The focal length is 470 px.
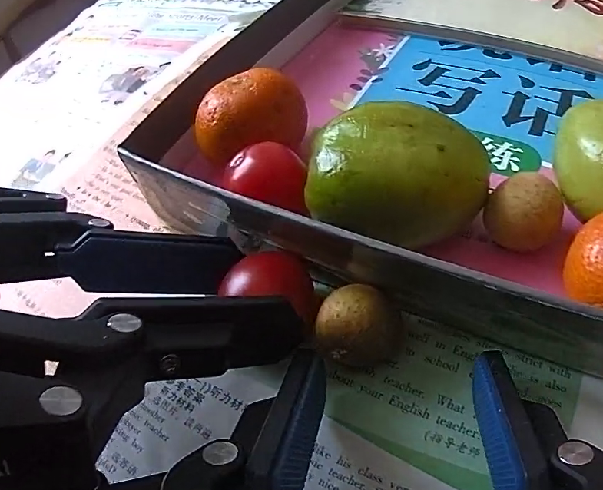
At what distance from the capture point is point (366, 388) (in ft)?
0.426

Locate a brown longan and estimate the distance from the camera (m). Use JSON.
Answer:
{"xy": [356, 323], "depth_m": 0.121}

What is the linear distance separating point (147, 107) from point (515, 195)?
0.206 metres

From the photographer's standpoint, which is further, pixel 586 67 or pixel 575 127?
pixel 586 67

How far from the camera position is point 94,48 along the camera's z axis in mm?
341

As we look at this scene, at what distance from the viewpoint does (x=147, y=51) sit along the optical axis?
0.996 feet

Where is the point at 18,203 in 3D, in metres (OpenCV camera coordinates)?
(-0.094, -0.013, 0.136)

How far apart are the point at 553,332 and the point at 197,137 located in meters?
0.131

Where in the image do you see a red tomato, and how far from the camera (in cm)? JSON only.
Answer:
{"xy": [264, 173], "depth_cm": 14.1}

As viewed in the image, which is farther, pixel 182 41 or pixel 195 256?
pixel 182 41

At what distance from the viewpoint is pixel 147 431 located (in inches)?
5.37

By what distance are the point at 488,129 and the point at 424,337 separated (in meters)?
0.087

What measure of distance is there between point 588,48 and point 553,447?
18.9 centimetres

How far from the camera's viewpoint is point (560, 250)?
0.127 metres

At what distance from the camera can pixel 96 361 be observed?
0.081 metres

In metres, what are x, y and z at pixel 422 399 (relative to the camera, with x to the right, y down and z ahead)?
(0.032, 0.043, 0.123)

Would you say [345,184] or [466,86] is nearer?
[345,184]

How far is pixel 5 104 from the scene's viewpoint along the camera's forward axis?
0.330 meters

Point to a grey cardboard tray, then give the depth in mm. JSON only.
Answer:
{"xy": [489, 288], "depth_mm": 97}

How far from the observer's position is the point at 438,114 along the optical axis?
12.8cm
